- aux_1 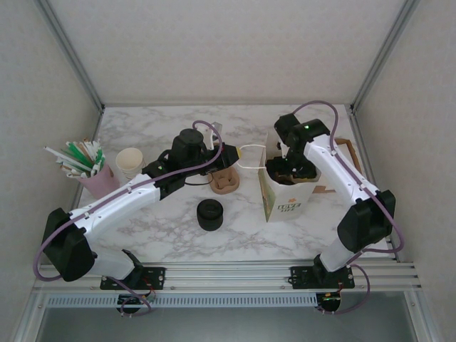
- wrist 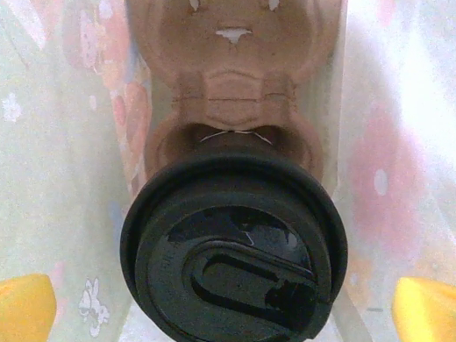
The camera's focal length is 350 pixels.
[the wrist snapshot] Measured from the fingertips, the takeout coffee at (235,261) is 2.8 centimetres away.
